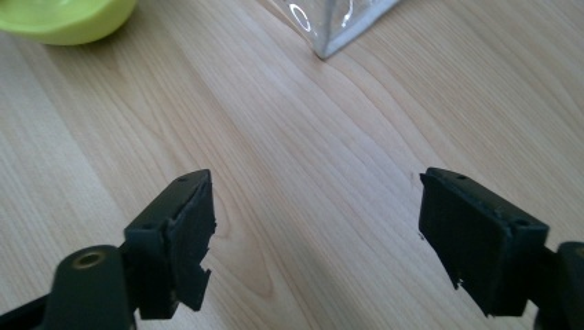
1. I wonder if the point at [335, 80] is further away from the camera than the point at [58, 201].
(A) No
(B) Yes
(B) Yes
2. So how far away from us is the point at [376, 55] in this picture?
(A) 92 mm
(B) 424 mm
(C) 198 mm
(C) 198 mm
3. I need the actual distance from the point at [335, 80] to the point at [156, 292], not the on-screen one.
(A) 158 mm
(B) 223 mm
(A) 158 mm
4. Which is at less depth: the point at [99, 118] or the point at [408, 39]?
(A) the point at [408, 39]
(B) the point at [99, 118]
(B) the point at [99, 118]
